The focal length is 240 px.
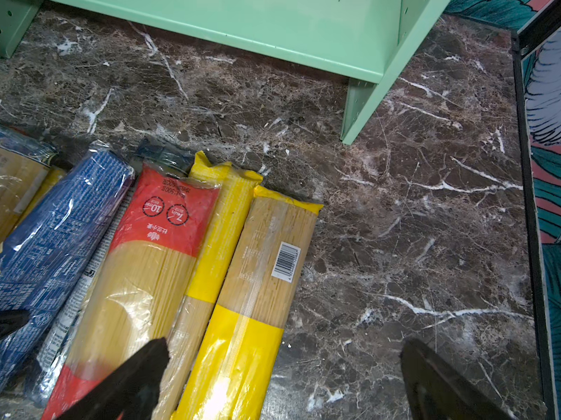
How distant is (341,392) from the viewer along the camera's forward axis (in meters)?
0.26

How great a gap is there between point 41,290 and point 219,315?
0.16 meters

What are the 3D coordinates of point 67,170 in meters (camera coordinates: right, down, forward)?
(-0.272, -0.047, 0.306)

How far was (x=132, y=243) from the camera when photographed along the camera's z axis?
0.23 m

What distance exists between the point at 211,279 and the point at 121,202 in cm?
13.0

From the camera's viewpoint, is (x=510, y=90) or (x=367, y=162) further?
(x=510, y=90)

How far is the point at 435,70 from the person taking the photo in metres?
0.40

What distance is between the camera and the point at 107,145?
0.32 meters

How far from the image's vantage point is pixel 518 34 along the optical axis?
0.46m

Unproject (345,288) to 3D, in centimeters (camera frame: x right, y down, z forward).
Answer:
(8.2, 9.3, 29.4)

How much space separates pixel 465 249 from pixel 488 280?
1.83 inches

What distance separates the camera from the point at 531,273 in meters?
0.32

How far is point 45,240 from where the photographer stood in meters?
0.21

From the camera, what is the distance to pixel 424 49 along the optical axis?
1.339 ft

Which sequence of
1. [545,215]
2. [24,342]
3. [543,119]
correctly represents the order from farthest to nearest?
[543,119] > [545,215] > [24,342]

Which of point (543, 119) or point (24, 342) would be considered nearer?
point (24, 342)

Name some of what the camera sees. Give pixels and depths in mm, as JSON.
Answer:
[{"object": "blue pack", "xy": [48, 240], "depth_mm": 216}, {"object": "yellow pack", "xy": [258, 291], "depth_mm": 258}, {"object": "red pack", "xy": [153, 254], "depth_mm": 227}]

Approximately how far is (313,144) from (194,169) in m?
0.17
